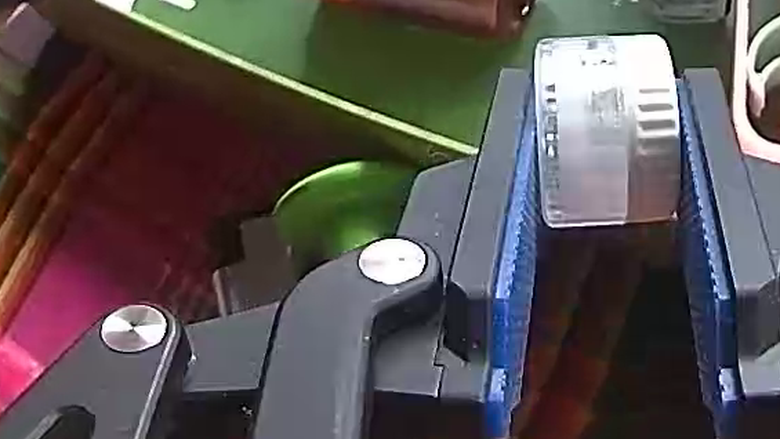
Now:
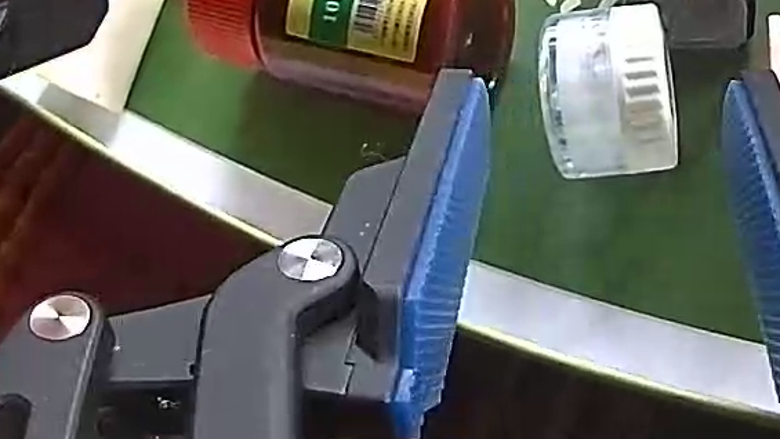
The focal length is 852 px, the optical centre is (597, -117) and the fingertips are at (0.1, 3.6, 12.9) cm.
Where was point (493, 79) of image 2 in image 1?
[525, 19]
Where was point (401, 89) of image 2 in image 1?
[463, 4]
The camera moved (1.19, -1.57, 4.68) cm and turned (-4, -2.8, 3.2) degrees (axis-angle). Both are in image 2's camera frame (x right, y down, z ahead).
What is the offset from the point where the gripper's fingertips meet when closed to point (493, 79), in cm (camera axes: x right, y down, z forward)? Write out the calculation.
In image 1: (525, 19)
Lens distortion: small
Without the rotation = (525, 19) rotated by (4, 2.8, -3.2) degrees = (573, -39)
Disparity in y = -39 - 79 = -118 px
Pixels from centre = -39 - (-117) = 78 px
Depth = (focal length * move down - pixels from centre * move ahead) / disparity = (852 * (-1.57) - 78 * 4.68) / (-118) = (-1337.64 - 365.04) / (-118) = -1702.68 / (-118) = 14.4 cm
Right of the camera = (x - centre x) * depth / focal length = (493 - 597) * 14.4 / 852 = -1.8 cm
Down from the camera = (y - centre y) * depth / focal length = (79 - (-117)) * 14.4 / 852 = 3.3 cm
From the fingertips = (right, down, depth) - fingertips = (-1.8, 3.3, 14.4) - (0.1, 3.6, 12.9) = (-1.9, -0.3, 1.5) cm
Would the fingertips close on that exact spot? maybe
